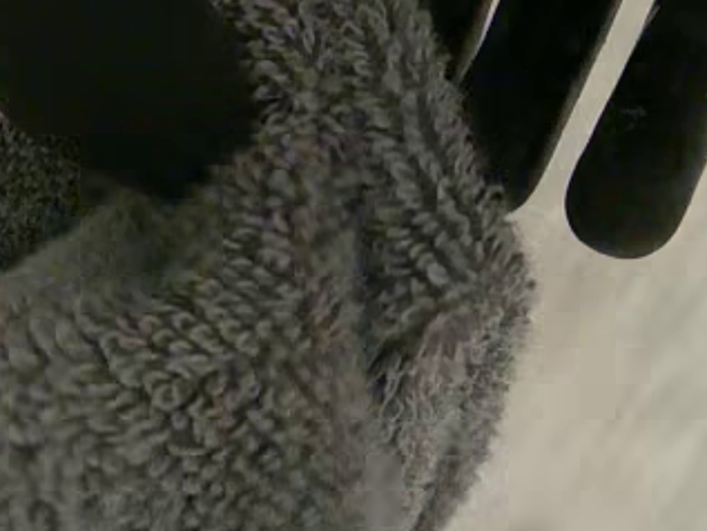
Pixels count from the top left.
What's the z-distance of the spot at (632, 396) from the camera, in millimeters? Approx. 547 millimeters
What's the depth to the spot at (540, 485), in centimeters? Approx. 56.5 centimeters
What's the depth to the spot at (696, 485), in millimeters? Approx. 531 millimeters
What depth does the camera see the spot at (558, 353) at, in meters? Approx. 0.565 meters
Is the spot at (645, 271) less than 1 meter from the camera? Yes
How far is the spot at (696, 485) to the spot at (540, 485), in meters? Approx. 0.094 meters
